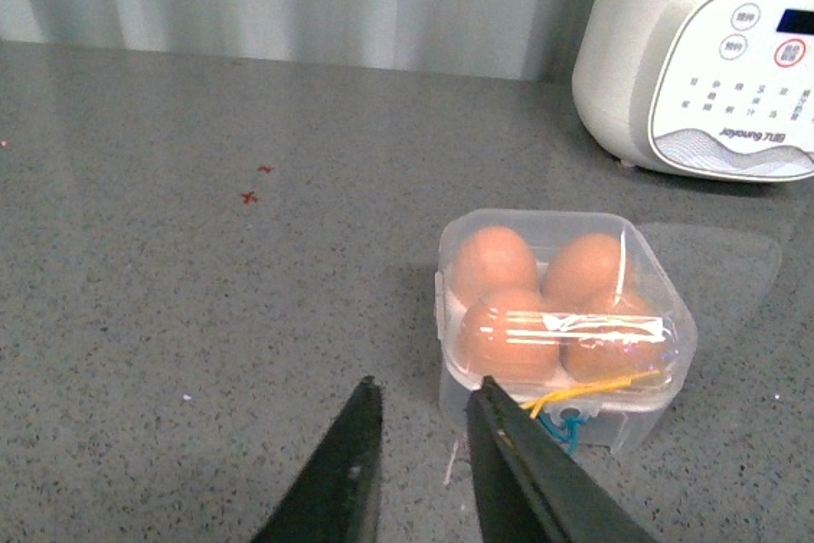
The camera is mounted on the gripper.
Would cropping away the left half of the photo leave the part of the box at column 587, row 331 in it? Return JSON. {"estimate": "yes"}
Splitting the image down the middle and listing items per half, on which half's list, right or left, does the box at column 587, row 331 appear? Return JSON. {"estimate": "right"}
